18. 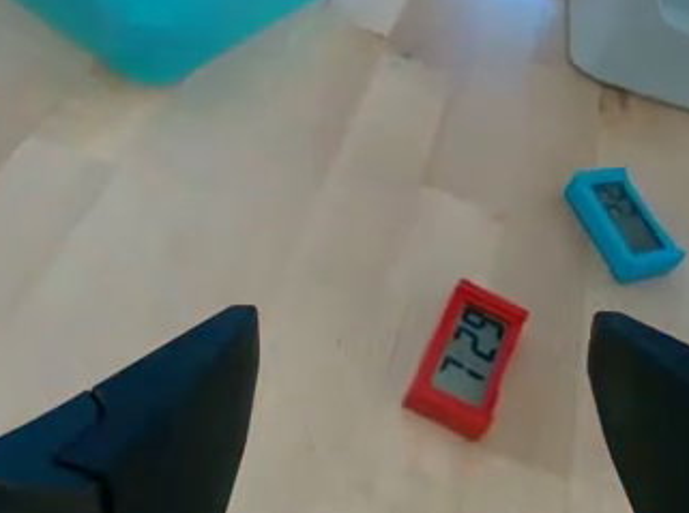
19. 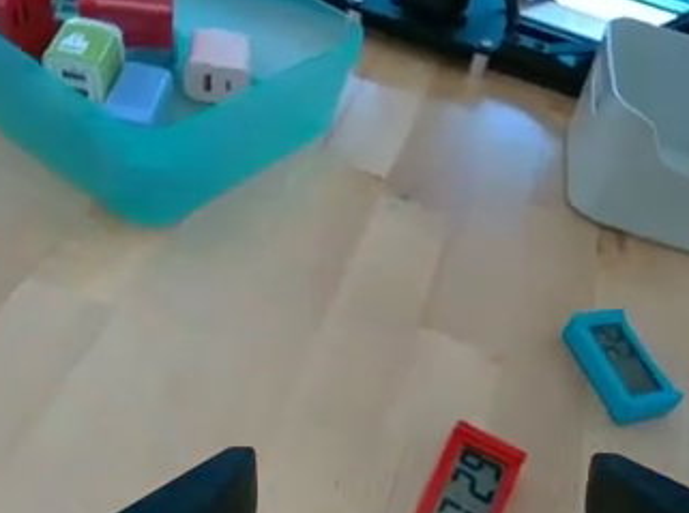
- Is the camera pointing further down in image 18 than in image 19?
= yes
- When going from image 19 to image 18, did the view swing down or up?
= down
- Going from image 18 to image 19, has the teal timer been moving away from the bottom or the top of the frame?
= the top
